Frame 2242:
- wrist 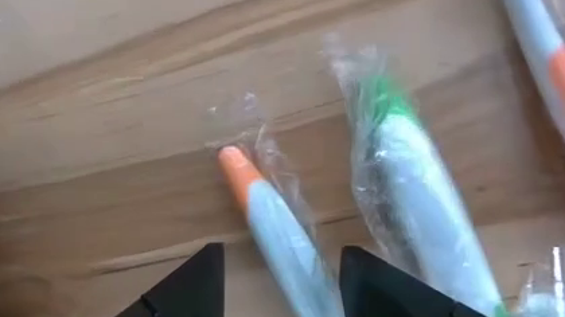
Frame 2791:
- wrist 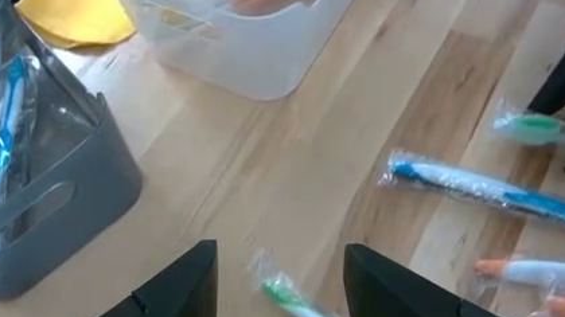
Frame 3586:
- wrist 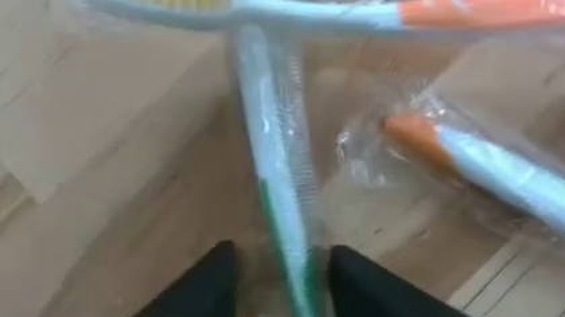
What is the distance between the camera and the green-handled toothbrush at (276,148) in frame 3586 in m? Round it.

about 0.09 meters

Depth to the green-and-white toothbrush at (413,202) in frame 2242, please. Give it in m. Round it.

about 0.10 meters

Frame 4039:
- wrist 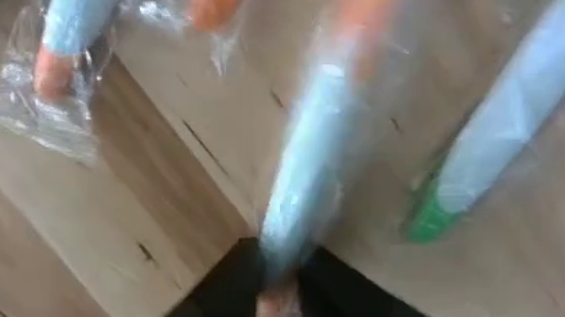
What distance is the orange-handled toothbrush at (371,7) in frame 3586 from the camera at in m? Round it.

about 0.10 meters

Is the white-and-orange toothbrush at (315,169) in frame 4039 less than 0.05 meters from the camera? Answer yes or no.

no

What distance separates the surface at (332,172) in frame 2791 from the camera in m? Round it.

about 0.27 meters

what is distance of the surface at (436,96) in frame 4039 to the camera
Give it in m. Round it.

about 0.10 meters

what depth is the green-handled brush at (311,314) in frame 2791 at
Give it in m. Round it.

about 0.23 meters

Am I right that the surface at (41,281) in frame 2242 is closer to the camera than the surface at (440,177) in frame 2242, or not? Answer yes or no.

no

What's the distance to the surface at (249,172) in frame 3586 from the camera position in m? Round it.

about 0.10 meters

